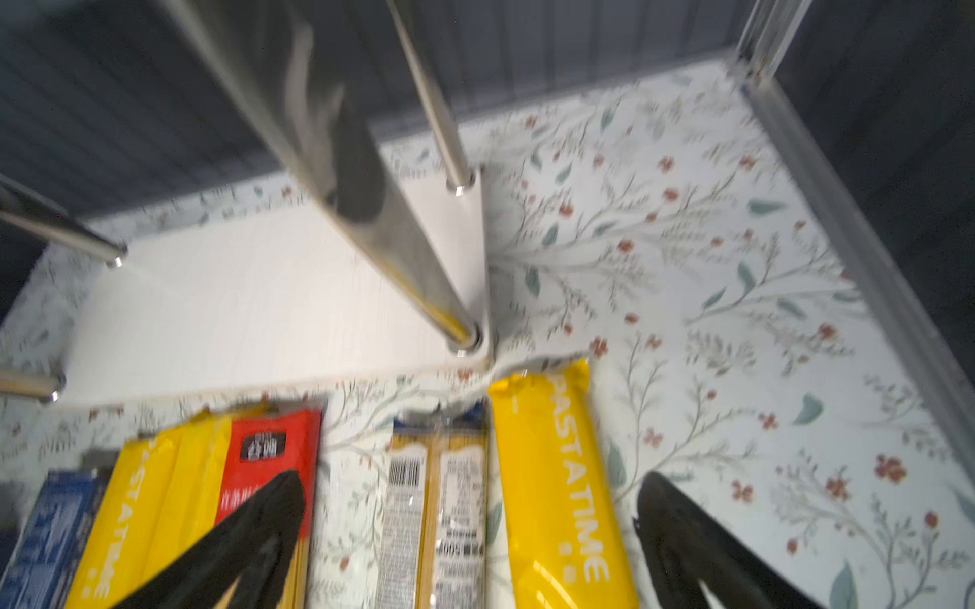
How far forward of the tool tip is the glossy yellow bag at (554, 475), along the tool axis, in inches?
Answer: Roughly 4.6 inches.
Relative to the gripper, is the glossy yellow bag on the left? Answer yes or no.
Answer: No.
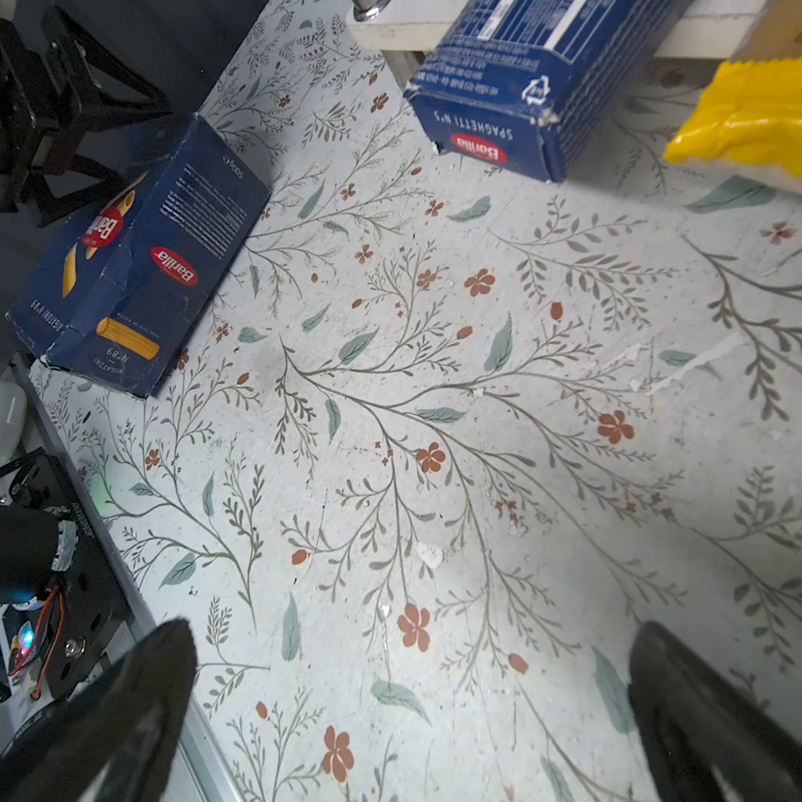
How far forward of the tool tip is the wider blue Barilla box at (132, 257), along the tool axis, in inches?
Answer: Roughly 10.0 inches.
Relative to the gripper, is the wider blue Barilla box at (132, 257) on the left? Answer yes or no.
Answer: Yes.
